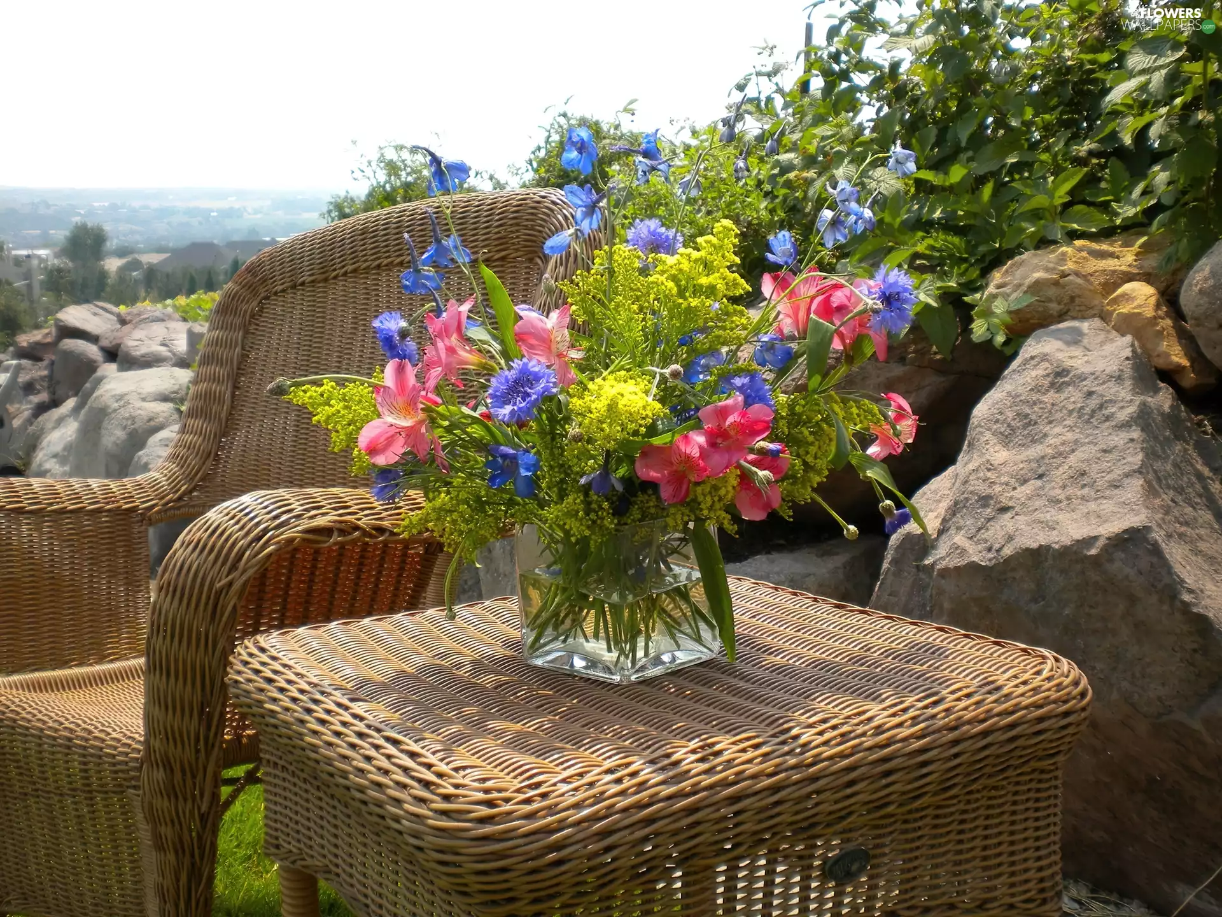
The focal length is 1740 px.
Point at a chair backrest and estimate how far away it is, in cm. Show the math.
Pixel: (330, 335)
Opposite edges: (151, 515), (550, 188)
Apparent size = √((550 - 151)² + (515 - 188)²) = 516 px
True size ≈ 51.9 cm
Distance from the camera = focal length × true size / apparent size = 1740 × 51.9 / 516 = 175.0 cm
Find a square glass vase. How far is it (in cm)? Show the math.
Pixel: (612, 604)
Opposite edges: (519, 590), (710, 616)
Apparent size = √((710 - 519)² + (616 - 590)²) = 193 px
True size ≈ 13.8 cm
Distance from the camera = focal length × true size / apparent size = 1740 × 13.8 / 193 = 124.4 cm
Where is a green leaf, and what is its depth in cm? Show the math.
Pixel: (714, 584)
Opposite edges: (699, 521), (733, 660)
Apparent size = √((733 - 699)² + (660 - 521)²) = 143 px
True size ≈ 10.0 cm
Distance from the camera = focal length × true size / apparent size = 1740 × 10.0 / 143 = 121.7 cm
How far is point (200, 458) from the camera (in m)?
1.714
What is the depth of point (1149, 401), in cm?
149.4
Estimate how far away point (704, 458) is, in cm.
113.1
